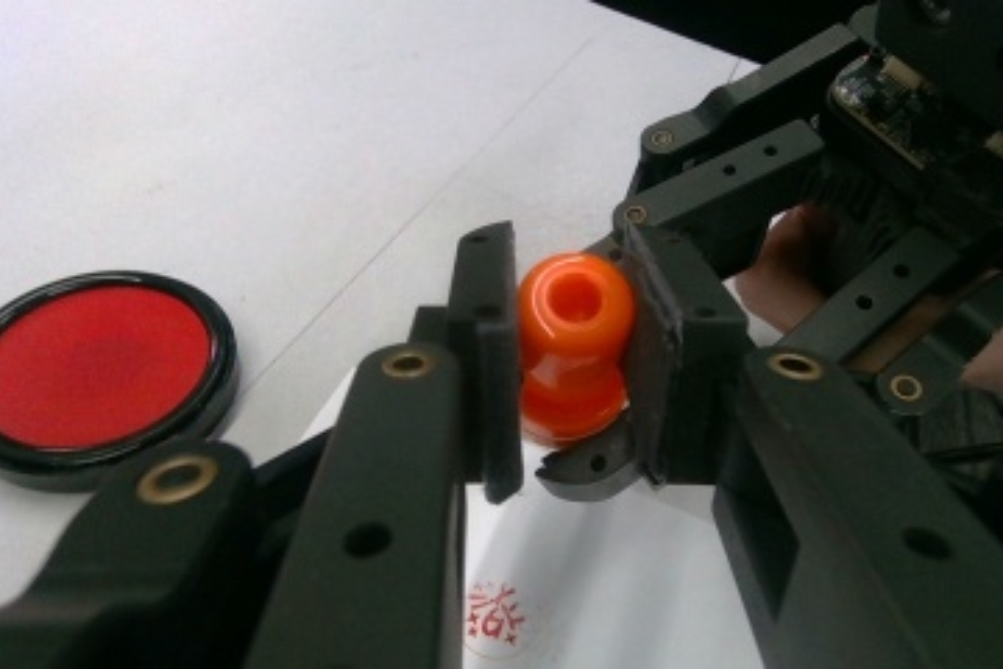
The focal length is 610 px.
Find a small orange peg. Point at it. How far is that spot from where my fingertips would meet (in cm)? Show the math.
Where the fingertips would meet: pixel (553, 308), depth ≈ 10.8 cm
Small orange peg: pixel (572, 291), depth ≈ 10.6 cm
Forward = object depth - fingertip depth = 10.6 - 10.8 = -0.2 cm
Right of the fingertips ≈ 0.3 cm
Down from the fingertips ≈ -0.3 cm
Total distance = sqrt(forward^2 + right^2 + down^2) = sqrt((-0.2)^2 + 0.3^2 + (-0.3)^2) = 0.5 cm
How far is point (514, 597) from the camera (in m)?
0.162
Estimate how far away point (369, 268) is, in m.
0.226
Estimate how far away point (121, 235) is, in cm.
21.1
